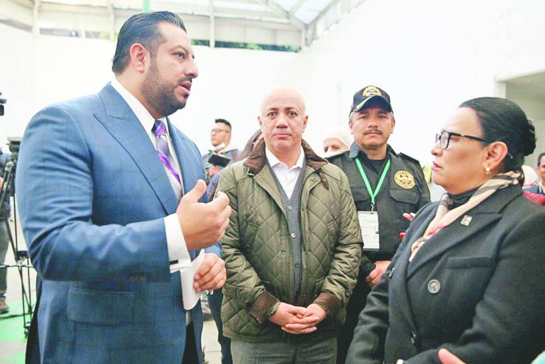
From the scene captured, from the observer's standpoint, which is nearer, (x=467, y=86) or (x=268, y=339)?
(x=268, y=339)

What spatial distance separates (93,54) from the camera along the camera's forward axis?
1073cm

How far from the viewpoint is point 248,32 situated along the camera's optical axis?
468 inches

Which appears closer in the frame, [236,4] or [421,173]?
[421,173]

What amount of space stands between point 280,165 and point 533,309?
1266 mm

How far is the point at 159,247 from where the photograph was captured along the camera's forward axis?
1022 millimetres

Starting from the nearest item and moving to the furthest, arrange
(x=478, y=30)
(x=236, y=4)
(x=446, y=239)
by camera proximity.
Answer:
(x=446, y=239) → (x=478, y=30) → (x=236, y=4)

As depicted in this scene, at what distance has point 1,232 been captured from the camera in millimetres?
4361

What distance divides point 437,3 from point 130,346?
688cm

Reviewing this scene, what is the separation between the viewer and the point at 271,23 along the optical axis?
12004mm

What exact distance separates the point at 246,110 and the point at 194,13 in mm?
2955

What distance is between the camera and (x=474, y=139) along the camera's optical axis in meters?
1.39

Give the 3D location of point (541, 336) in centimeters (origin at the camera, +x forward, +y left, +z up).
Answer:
(117, -78, -44)

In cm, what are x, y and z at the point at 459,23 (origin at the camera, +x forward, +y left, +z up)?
(602, -274, 232)

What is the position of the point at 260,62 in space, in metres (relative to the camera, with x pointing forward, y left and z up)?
(11.84, 0.35, 3.43)

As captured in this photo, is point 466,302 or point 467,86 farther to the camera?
point 467,86

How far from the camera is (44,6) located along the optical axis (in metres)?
10.4

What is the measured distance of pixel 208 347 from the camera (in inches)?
140

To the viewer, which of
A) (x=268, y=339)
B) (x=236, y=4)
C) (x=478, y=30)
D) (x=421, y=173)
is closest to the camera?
(x=268, y=339)

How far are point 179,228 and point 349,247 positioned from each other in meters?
1.19

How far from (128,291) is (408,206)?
1.65 m

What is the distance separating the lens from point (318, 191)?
6.66ft

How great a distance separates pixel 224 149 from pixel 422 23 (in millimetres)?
4281
